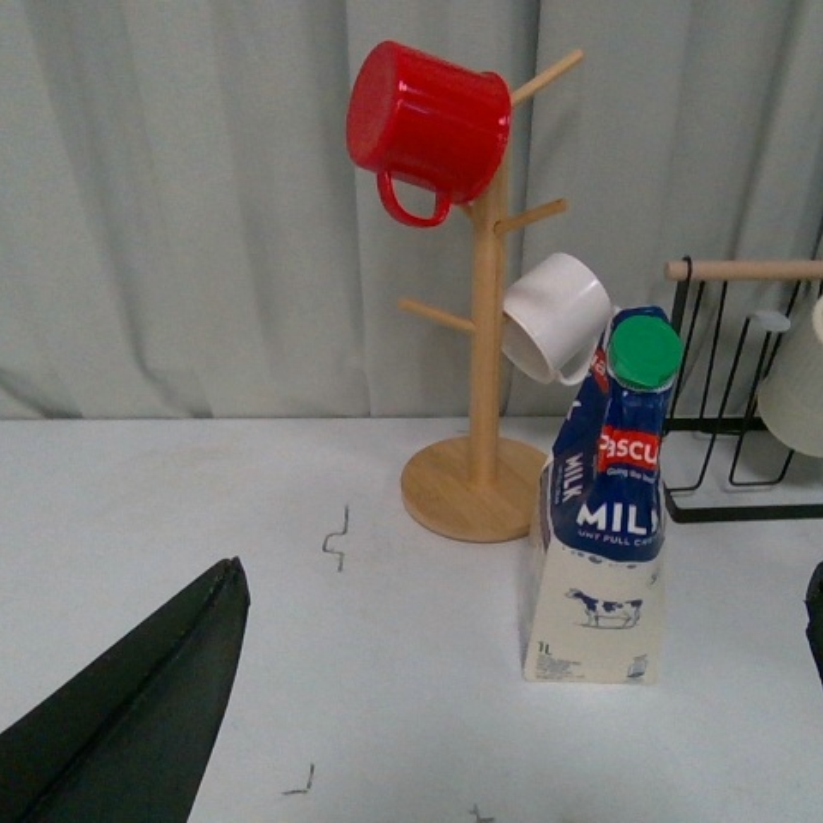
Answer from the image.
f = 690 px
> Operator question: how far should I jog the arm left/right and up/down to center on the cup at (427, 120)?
The offset is 2.1 centimetres left and 2.8 centimetres up.
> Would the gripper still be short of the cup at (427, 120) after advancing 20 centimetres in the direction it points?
Yes.
